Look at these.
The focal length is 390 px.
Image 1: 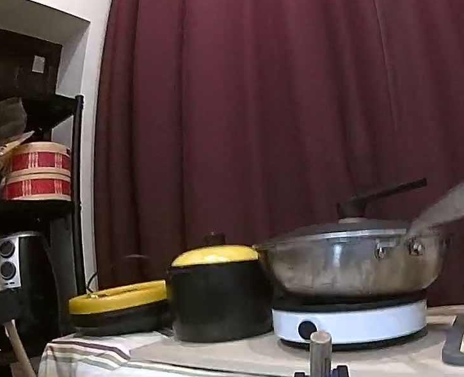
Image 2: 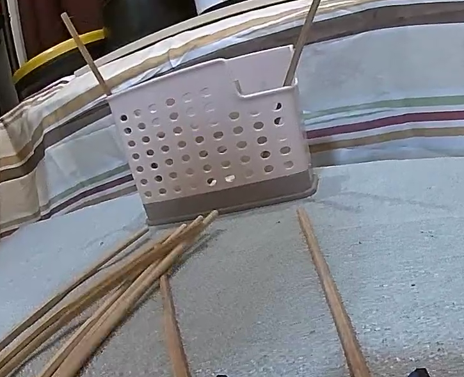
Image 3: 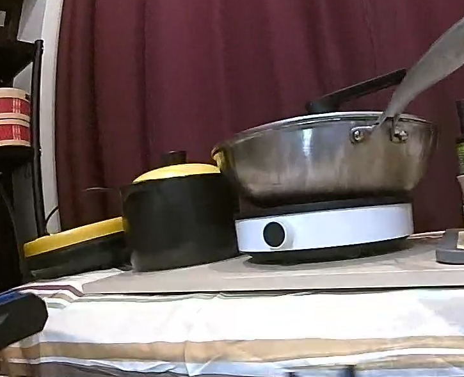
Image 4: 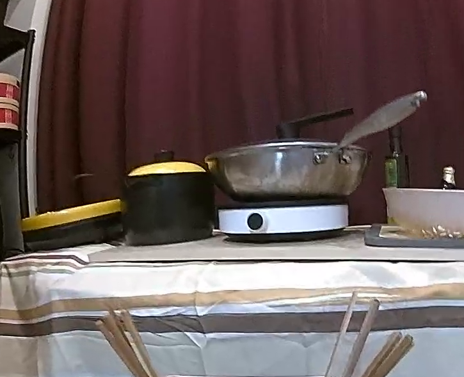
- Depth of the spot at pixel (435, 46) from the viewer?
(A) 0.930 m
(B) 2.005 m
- A
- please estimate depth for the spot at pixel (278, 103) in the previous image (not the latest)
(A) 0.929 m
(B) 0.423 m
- A
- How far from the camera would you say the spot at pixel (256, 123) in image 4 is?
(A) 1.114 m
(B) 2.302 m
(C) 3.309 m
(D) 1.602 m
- A
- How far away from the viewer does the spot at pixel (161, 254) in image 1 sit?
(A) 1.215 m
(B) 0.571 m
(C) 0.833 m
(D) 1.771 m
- A
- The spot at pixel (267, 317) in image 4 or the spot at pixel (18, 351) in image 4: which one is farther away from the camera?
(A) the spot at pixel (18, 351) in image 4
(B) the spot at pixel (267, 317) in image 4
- A
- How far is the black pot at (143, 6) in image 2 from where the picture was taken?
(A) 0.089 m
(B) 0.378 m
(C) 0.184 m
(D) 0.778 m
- D
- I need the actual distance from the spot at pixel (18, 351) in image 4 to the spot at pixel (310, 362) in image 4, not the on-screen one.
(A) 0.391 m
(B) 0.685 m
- B
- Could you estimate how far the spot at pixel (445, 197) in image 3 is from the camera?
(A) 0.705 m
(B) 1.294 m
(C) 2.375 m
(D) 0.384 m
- A
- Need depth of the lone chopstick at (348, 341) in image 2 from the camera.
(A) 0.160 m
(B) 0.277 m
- A
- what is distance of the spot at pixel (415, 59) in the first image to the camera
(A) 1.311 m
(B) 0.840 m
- B
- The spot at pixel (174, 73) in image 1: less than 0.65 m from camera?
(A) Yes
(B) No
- B
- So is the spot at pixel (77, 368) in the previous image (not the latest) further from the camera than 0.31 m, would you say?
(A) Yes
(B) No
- A
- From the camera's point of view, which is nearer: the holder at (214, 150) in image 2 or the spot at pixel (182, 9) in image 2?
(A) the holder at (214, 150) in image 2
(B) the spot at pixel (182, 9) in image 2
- A
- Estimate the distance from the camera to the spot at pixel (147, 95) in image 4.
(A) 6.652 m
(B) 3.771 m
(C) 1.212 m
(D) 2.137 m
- C
